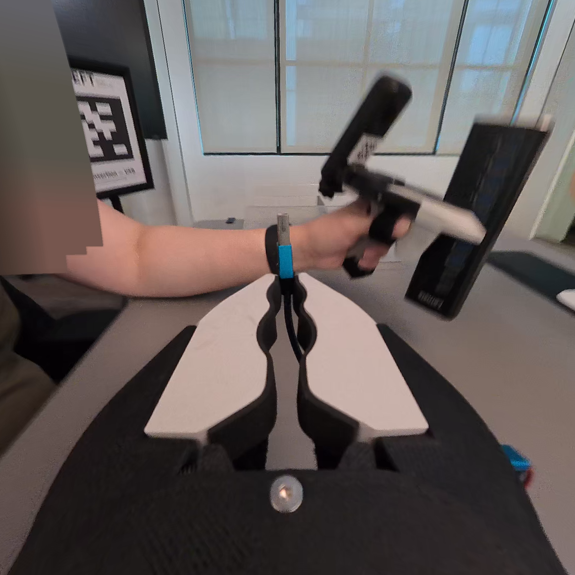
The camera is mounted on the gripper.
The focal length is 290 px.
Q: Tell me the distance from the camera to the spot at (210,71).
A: That's 8.1 ft.
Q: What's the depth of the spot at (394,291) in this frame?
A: The spot at (394,291) sits about 1.4 ft away.
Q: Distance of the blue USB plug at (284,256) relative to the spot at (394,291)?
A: approx 1.1 ft
